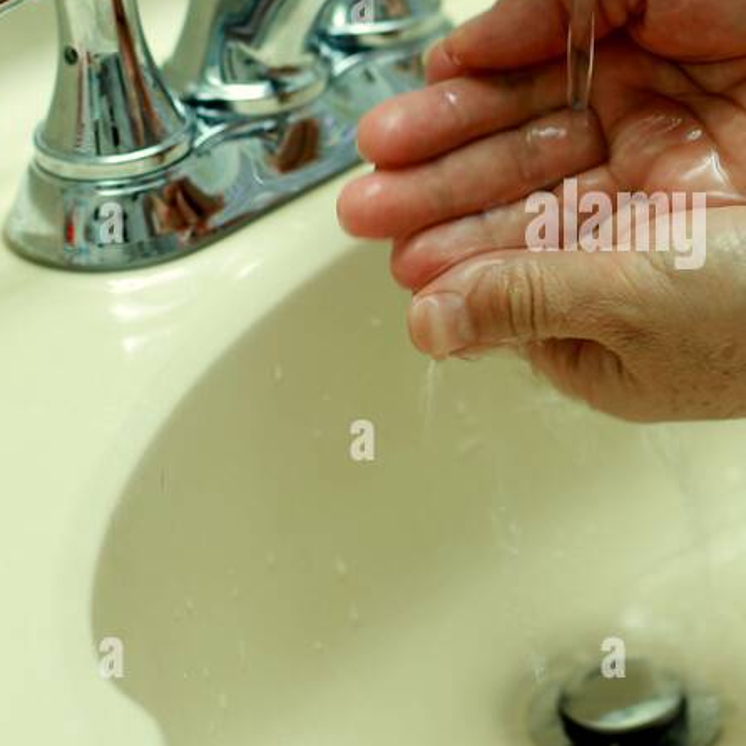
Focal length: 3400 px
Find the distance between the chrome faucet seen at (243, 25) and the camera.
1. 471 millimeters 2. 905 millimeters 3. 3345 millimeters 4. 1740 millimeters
2
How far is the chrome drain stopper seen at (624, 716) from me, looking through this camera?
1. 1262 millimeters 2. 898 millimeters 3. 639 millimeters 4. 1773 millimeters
2
